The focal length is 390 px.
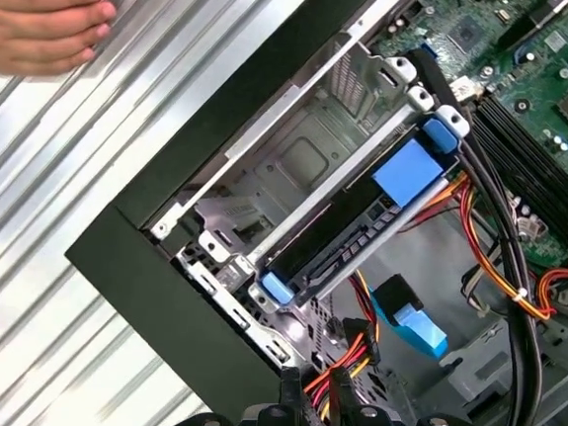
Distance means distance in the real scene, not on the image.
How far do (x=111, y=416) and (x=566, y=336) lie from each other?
1.292ft

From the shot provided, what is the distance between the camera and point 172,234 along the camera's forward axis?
0.182 meters

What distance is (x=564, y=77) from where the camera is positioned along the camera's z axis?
29.5 cm

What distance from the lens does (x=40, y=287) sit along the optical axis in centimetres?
37.3

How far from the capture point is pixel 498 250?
264mm

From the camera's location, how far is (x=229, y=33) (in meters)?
0.340

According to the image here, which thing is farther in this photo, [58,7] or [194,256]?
[58,7]

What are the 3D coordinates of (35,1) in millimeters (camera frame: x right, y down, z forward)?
(-172, -146, 271)

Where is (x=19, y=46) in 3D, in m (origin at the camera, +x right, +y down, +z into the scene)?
(-0.197, -0.123, 0.292)

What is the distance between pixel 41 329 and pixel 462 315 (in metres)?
0.392

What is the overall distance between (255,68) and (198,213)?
72mm

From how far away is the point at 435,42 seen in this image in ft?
1.003

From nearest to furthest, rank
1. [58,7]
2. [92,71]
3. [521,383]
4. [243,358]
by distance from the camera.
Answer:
[243,358]
[521,383]
[58,7]
[92,71]

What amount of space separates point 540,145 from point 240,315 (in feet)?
0.880

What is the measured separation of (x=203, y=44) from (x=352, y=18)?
0.214 meters

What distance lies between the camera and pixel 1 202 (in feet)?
1.214

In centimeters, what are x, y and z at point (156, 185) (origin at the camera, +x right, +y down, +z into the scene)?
(-5.7, -1.2, 17.6)

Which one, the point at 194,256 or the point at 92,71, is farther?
the point at 92,71

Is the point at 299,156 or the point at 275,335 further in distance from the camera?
the point at 299,156

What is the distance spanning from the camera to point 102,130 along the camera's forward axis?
14.09 inches

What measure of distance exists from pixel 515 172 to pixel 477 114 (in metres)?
0.055

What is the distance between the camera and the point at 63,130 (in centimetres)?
36.0

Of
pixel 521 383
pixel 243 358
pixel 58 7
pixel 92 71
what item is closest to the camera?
pixel 243 358
